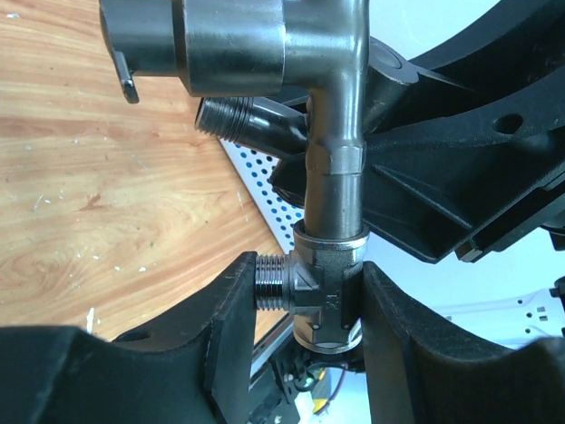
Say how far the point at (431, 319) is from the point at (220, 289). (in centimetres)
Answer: approximately 5.5 centimetres
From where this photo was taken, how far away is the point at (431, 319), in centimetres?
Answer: approximately 8.5 centimetres
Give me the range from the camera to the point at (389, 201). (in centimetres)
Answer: approximately 15.3 centimetres
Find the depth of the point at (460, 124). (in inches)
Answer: approximately 5.1 inches
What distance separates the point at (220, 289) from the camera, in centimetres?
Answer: approximately 10.8 centimetres
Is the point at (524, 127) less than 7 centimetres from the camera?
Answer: no
